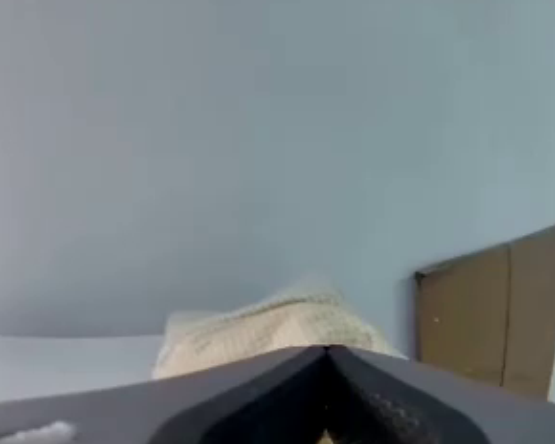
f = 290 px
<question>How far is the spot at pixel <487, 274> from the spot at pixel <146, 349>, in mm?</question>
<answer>728 millimetres</answer>
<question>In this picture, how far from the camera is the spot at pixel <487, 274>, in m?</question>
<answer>0.587 metres</answer>
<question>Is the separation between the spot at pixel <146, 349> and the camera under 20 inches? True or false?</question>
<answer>True</answer>
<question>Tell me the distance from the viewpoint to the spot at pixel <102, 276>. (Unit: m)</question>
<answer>0.513 metres</answer>
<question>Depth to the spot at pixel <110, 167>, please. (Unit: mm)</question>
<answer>486 millimetres</answer>
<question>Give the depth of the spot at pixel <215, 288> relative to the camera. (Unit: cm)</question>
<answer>53.9 centimetres</answer>
